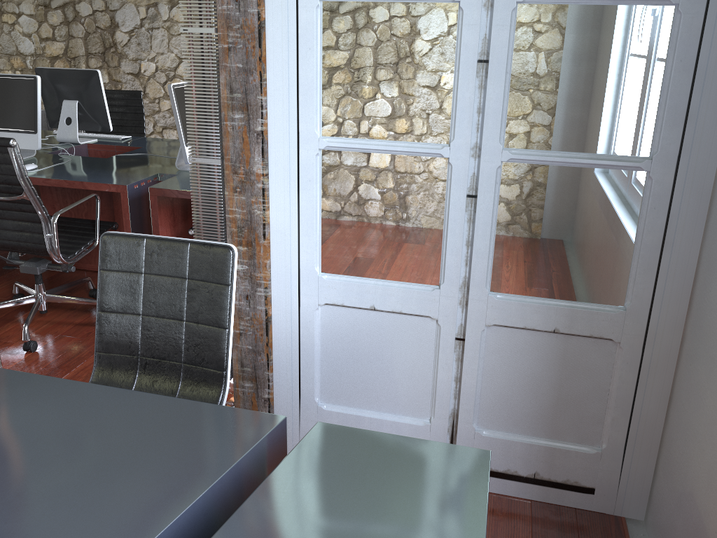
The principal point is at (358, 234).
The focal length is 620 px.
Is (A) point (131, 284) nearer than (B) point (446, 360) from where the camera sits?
Yes

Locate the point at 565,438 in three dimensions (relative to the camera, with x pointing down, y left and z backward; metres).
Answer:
(0.66, -0.67, -2.02)

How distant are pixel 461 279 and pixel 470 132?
465 millimetres

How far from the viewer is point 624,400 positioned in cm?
191

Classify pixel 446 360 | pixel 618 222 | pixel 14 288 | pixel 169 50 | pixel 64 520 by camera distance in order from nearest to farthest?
pixel 64 520
pixel 618 222
pixel 446 360
pixel 14 288
pixel 169 50

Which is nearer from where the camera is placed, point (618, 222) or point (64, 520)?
point (64, 520)

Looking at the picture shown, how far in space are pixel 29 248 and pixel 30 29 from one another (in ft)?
10.6

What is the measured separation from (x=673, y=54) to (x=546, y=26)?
0.33 meters

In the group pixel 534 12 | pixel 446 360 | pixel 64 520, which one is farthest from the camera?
pixel 446 360

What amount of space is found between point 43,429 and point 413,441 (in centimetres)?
80

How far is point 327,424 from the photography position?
1.38 meters

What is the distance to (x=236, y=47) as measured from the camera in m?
1.87

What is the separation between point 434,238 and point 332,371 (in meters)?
0.61

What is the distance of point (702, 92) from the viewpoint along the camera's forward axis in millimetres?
1613

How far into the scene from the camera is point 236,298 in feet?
6.99

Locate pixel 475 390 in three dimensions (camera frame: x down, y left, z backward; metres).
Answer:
(0.51, -0.38, -2.03)

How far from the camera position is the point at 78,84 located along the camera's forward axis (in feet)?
13.4

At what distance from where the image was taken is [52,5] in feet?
17.1

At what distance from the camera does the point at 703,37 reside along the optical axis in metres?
1.58

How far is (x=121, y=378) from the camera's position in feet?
5.98

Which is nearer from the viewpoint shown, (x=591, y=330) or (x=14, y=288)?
(x=591, y=330)

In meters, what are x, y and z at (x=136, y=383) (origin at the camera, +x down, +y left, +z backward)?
(0.44, 0.65, -1.81)

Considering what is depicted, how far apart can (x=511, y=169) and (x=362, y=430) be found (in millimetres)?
873
